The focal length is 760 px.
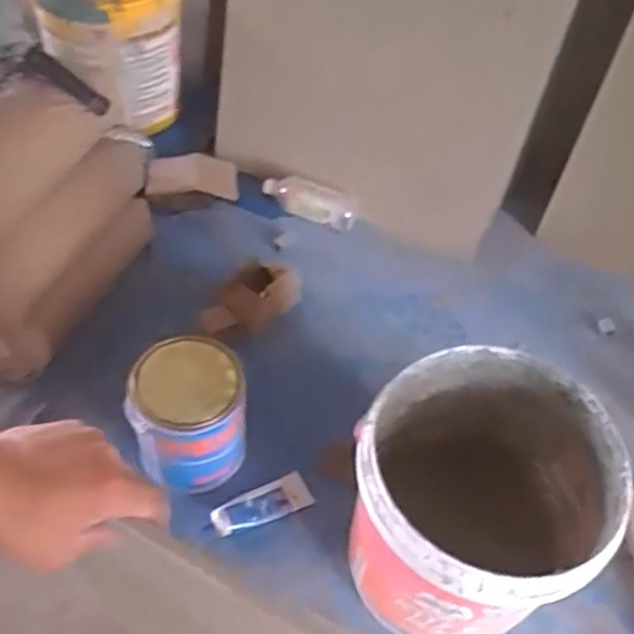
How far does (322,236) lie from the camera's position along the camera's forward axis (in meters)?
1.500

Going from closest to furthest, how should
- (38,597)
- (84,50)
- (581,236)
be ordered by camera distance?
1. (38,597)
2. (84,50)
3. (581,236)

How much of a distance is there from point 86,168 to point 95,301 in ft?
0.817

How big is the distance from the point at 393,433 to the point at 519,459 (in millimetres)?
177

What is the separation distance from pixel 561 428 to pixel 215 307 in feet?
2.080

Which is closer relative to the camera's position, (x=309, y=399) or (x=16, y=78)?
(x=16, y=78)

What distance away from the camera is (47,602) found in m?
0.987

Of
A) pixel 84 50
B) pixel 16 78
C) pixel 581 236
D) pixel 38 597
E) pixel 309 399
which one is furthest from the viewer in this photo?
pixel 581 236

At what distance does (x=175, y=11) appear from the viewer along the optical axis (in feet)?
4.827

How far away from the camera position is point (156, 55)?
1482 mm

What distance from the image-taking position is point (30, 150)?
1.139 meters

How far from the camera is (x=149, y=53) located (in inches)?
57.96

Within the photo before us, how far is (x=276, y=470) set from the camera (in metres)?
1.195

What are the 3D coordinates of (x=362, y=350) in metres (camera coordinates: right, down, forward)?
(0.079, 0.058, 1.309)

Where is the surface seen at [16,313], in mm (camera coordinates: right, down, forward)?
(-441, -5, 1113)

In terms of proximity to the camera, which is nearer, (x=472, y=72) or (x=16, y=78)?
(x=16, y=78)

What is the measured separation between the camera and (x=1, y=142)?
1113 mm

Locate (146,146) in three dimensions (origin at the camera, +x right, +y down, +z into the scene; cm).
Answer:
(-34.2, -34.1, 153.5)

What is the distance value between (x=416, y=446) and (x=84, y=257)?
666mm

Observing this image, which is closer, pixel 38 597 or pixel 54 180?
pixel 38 597

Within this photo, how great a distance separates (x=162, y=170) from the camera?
146.9 cm

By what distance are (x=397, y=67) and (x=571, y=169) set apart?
0.395m

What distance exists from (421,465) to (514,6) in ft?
2.743
